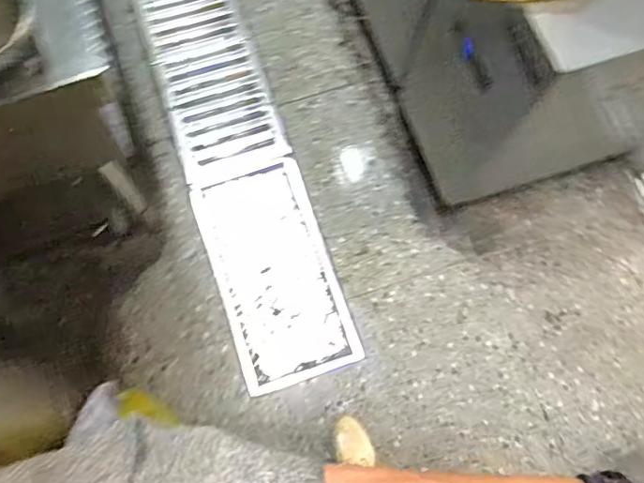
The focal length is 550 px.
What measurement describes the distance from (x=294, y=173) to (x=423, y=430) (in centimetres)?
69.6

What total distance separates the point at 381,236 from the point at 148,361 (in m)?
0.641

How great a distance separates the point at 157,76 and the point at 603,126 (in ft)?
3.796

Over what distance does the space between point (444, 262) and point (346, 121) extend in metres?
0.447

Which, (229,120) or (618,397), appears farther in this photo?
(229,120)

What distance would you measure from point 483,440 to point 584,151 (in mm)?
728

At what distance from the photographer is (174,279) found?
1340mm

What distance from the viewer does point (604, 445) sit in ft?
4.242

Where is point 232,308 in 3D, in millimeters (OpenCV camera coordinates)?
(-222, 161, 1353)

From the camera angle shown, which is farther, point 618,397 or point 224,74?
point 224,74

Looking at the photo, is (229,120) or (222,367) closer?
(222,367)

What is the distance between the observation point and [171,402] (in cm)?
127.2

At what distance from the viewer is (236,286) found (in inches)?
53.76

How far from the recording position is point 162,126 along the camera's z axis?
1.454 m

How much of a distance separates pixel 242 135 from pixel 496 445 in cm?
98.6

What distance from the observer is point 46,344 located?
124.5cm

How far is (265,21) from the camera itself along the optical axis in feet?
4.872

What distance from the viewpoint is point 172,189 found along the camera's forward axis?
138.2 cm

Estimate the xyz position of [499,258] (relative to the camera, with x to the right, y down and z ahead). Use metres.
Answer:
(0.428, 0.038, 1.377)

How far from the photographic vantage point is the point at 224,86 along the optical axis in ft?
4.951

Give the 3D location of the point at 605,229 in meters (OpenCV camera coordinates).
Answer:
(0.703, -0.034, 1.421)
